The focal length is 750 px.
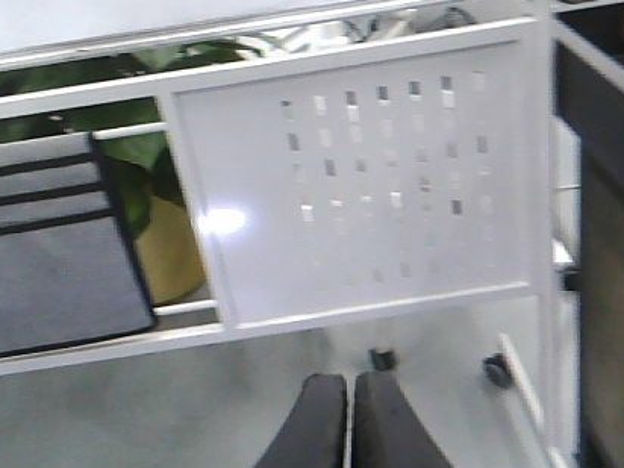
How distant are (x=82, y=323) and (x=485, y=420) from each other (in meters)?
0.759

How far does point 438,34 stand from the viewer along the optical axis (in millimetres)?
867

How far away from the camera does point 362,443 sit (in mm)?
96

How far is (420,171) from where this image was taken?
37.89 inches

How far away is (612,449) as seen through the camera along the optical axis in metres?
1.067

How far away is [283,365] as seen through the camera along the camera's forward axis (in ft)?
5.386

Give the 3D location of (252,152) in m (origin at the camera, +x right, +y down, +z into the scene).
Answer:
(-0.075, -0.102, 0.945)

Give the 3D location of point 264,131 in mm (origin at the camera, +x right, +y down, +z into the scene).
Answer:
(-59, -127, 930)

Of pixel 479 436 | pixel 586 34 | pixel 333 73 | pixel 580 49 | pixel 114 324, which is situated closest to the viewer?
pixel 580 49

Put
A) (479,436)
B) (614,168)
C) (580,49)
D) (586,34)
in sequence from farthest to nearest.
(479,436)
(586,34)
(580,49)
(614,168)

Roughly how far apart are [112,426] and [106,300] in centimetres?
62.3

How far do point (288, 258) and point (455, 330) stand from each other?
74.5cm

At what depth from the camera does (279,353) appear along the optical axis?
1684mm

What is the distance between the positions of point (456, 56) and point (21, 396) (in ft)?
4.198

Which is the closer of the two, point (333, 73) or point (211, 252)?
point (333, 73)

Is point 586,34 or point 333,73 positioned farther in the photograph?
point 586,34

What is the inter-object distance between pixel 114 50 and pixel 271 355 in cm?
95.6

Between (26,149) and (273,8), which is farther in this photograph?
(26,149)

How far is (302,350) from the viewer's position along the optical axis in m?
1.681

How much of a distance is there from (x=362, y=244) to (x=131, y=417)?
79.8 cm

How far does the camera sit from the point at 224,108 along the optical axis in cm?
91.4

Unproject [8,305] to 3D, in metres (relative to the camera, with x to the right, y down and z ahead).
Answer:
(-0.403, 0.095, 1.025)

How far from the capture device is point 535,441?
1.325 meters
